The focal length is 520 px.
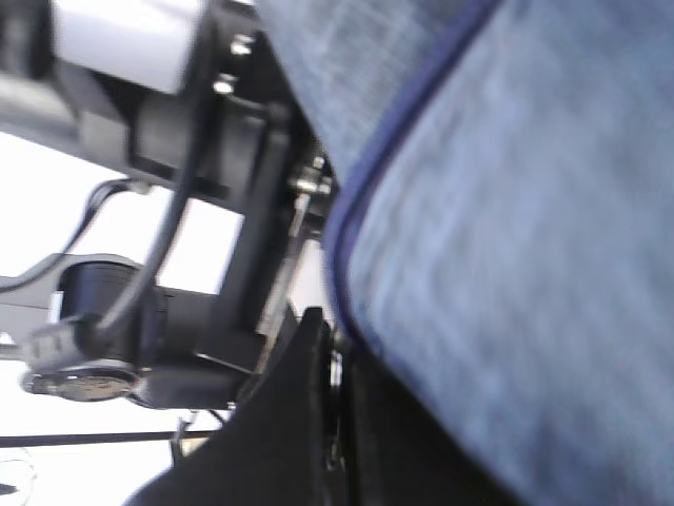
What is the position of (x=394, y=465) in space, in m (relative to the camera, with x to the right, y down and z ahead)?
(0.007, 0.028, 0.063)

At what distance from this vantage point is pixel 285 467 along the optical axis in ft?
0.20

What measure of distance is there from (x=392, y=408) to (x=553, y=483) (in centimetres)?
2.4

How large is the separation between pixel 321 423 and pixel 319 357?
19 millimetres

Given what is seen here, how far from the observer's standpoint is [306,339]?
0.10 m

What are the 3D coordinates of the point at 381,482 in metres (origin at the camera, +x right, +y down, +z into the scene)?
(0.005, 0.028, 0.059)

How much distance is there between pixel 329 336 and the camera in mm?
102

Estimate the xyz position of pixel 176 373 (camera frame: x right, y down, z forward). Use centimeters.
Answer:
(-12.2, 10.5, 38.9)

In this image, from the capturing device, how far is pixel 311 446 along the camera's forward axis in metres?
0.07

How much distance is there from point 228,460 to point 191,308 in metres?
0.36

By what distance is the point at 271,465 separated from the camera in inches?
2.47

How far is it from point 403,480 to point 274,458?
16mm

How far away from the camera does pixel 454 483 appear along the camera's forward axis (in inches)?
2.31

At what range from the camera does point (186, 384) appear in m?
0.40

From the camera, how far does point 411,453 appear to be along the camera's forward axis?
0.07m

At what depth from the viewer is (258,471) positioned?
0.06 m
